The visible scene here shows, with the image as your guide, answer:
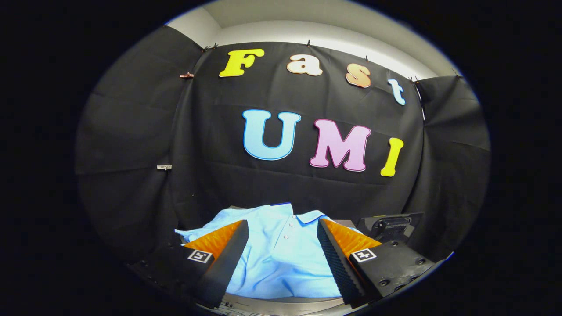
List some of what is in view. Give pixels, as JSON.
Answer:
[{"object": "table", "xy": [281, 303]}, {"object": "shirt", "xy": [281, 254]}]

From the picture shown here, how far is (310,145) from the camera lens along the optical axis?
823 mm

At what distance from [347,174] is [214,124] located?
897mm

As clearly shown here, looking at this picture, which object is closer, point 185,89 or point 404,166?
point 185,89

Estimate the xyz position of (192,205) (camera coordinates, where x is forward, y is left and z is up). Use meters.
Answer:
(0.825, 0.641, -0.332)

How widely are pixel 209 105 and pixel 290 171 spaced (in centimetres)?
70.3

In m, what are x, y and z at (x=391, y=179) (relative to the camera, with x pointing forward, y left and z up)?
(0.856, -0.806, -0.136)

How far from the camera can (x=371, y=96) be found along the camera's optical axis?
0.788 meters

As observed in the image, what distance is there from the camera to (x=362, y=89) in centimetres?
78.3

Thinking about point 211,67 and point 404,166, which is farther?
point 404,166

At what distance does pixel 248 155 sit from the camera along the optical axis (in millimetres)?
806

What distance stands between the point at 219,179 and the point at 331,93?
94.4 centimetres

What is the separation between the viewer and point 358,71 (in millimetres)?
764

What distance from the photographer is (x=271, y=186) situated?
83.6 centimetres

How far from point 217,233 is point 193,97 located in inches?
40.81

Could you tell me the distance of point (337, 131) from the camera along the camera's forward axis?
81.1 centimetres

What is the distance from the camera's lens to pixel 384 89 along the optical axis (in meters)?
0.781
